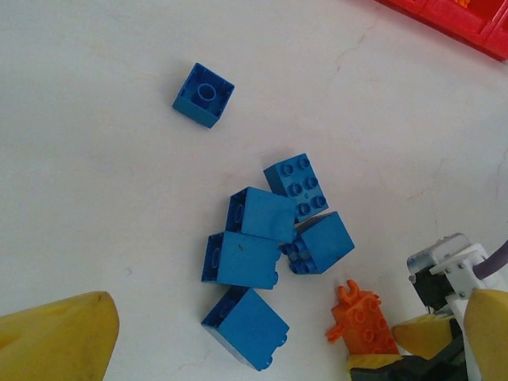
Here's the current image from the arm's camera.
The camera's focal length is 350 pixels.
Operator: If this image were rotated 180 degrees, which side of the gripper would the orange curved plastic brick at pixel <361, 326> be on, right or left?
Options: left | right
Robot: left
Operator: Measuring horizontal pixel position from the image's left edge, is the blue brick at pixel <242, 321> nearer to that edge than the orange curved plastic brick at pixel <361, 326>?
Options: no | yes
Robot: yes
